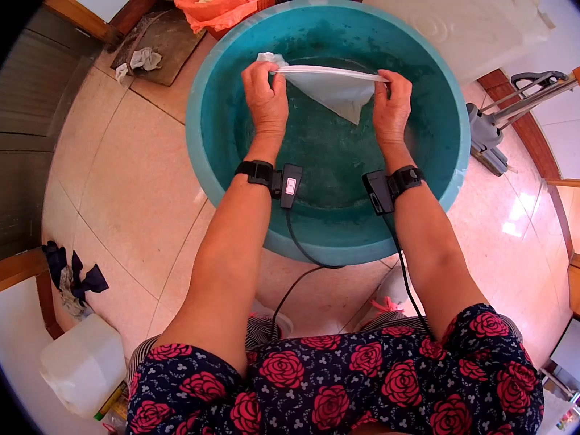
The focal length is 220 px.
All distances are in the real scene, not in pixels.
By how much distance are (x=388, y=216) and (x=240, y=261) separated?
0.233 meters

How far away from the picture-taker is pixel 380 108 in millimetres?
314

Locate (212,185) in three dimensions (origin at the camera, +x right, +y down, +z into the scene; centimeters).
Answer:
(-12.7, -5.2, 34.9)

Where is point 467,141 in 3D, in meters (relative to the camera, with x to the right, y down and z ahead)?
(0.348, -0.153, 0.317)

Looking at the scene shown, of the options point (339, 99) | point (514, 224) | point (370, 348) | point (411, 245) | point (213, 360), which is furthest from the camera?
point (514, 224)

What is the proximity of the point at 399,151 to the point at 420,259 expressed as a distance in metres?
0.173

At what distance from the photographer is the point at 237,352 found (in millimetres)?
189

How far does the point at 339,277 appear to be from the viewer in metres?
0.551

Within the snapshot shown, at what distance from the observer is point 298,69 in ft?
1.006

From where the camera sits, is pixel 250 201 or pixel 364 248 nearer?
pixel 250 201

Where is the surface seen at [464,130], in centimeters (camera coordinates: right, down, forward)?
(33.9, -17.4, 31.4)

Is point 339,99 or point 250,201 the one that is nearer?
point 250,201

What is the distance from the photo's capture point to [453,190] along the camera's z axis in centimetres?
33.2

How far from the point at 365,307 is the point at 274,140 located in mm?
491

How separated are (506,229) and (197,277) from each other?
923 millimetres

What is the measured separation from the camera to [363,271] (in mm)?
547

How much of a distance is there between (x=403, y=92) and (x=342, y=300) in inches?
20.03

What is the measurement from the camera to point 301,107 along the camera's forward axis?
0.477m

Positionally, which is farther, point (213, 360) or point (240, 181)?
point (240, 181)

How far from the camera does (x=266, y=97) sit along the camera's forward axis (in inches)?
11.80

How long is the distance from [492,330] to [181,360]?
0.292 metres

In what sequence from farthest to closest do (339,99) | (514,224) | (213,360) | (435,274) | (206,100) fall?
(514,224) > (339,99) > (206,100) > (435,274) > (213,360)

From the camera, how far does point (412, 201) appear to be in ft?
0.991
